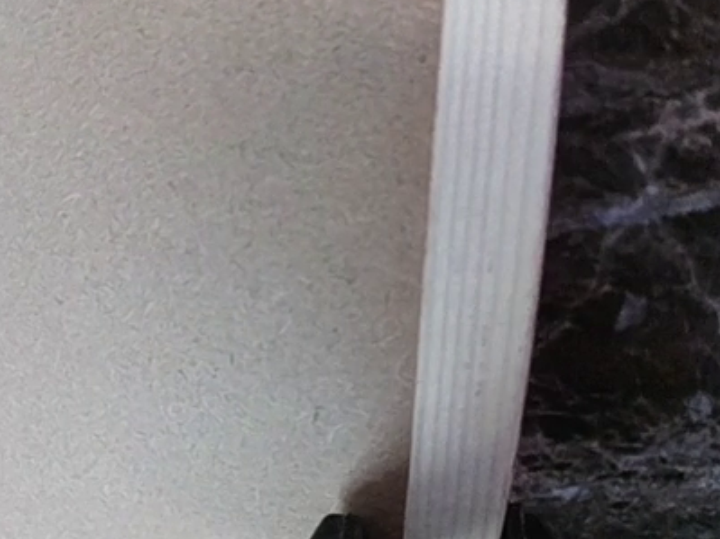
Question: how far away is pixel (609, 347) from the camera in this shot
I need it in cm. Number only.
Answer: 9

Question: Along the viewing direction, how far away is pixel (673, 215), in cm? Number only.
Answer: 8

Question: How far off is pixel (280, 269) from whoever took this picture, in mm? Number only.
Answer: 97

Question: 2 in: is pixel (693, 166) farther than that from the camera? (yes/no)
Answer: Yes.

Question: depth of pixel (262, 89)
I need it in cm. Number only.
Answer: 9

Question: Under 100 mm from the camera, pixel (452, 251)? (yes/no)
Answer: Yes.

